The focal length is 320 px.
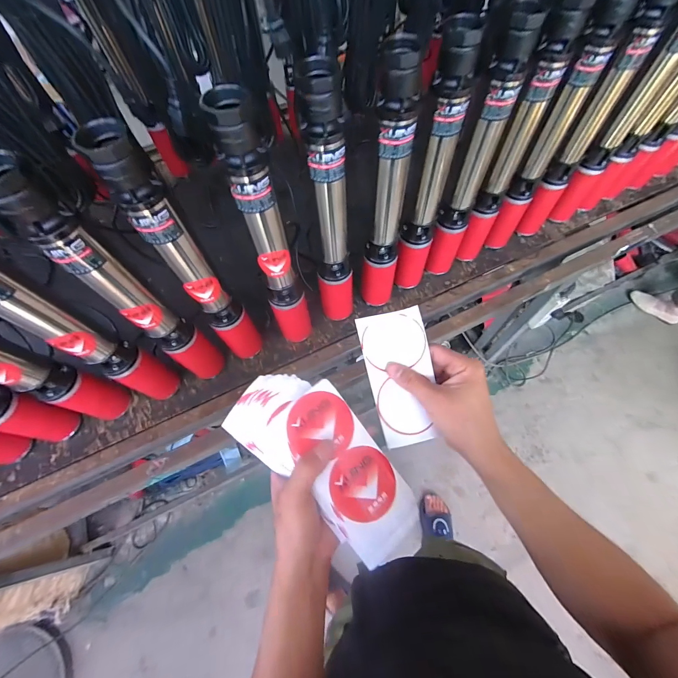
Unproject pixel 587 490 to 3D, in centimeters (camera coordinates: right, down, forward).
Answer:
(111.5, 67.7, 141.6)

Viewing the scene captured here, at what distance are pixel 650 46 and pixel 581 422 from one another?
1.50 metres

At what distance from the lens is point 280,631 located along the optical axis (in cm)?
28.8

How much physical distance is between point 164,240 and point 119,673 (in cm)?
158.1

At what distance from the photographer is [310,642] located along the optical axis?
296 millimetres

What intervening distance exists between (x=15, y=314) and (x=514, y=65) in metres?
0.78

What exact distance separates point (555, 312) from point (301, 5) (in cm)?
102.8

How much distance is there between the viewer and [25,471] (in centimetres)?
69.7

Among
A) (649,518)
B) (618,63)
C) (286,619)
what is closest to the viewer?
(286,619)

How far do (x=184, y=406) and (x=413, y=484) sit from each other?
3.421ft

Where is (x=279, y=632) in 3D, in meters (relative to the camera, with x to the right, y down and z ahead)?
(-0.053, 0.265, 0.288)

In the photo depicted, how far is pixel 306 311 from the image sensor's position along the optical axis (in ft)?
2.49

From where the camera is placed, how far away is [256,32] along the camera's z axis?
473 mm

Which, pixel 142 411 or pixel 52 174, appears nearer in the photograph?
pixel 52 174

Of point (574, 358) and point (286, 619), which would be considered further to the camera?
point (574, 358)

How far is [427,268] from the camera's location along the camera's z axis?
86.8 centimetres

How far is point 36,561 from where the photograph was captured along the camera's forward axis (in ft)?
3.44

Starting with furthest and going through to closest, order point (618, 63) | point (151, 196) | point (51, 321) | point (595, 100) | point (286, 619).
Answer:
point (595, 100)
point (618, 63)
point (51, 321)
point (151, 196)
point (286, 619)

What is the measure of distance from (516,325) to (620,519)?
978 mm

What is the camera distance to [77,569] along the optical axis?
1194 millimetres

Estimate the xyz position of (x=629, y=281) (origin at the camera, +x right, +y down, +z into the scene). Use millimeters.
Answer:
(1686, -333, 1832)

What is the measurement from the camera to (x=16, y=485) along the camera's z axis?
2.276 feet
